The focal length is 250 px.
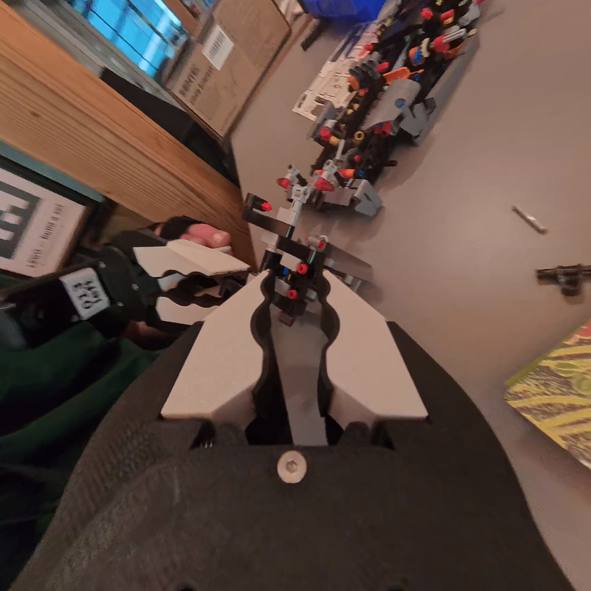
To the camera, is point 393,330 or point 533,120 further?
point 533,120

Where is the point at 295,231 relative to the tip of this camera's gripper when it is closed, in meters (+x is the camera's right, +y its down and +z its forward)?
(0.000, -0.064, 0.149)

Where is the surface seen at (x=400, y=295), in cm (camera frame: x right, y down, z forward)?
(7.7, 0.0, 18.3)

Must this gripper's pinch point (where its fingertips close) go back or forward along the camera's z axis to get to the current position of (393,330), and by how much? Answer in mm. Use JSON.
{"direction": "back", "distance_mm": 63}

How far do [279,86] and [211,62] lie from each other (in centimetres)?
17.1

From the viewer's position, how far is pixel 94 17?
4.05 m

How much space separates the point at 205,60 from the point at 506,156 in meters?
0.65

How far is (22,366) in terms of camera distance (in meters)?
0.24

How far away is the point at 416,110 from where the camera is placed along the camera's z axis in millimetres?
201

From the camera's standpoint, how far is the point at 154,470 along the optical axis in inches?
1.93

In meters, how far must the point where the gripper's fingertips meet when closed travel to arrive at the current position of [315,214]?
0.16

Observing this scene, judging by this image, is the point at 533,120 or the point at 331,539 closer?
the point at 331,539

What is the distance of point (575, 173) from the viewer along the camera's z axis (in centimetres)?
13.9

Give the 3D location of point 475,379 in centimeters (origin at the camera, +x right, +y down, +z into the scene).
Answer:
(9.9, 4.6, 13.6)

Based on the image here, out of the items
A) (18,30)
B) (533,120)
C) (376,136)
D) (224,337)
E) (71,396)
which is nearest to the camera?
(224,337)

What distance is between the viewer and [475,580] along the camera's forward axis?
0.122 feet

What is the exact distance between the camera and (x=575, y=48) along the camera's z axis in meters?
0.16

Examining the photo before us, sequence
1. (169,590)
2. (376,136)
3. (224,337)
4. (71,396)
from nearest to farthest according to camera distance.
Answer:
(169,590)
(224,337)
(376,136)
(71,396)

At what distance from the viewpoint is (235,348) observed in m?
0.08

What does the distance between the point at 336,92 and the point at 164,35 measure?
622.6 centimetres

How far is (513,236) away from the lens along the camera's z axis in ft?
0.49

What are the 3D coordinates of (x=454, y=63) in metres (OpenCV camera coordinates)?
(0.135, -0.196, 0.210)

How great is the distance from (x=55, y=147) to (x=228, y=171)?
543 millimetres

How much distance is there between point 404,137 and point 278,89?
0.43 metres

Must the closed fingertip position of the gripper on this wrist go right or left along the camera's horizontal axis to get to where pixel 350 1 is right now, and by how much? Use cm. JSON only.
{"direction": "right", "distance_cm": 7.1}

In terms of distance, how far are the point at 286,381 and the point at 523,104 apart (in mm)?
274

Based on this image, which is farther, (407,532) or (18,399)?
(18,399)
